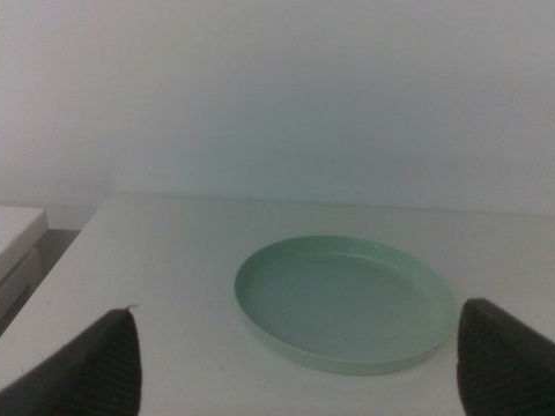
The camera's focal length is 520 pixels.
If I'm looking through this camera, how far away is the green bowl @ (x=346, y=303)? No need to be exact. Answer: 18 inches.
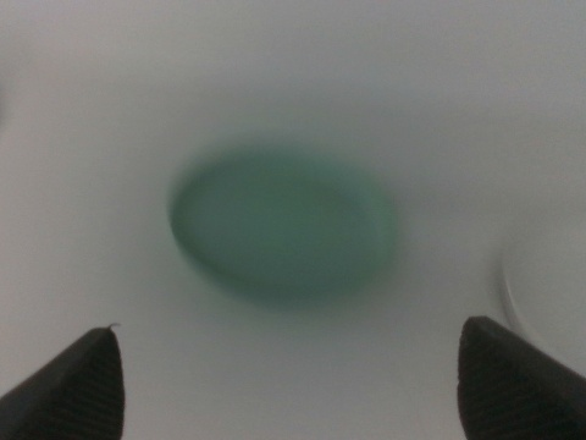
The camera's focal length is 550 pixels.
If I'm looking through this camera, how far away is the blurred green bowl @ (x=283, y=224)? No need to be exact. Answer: 19 inches.
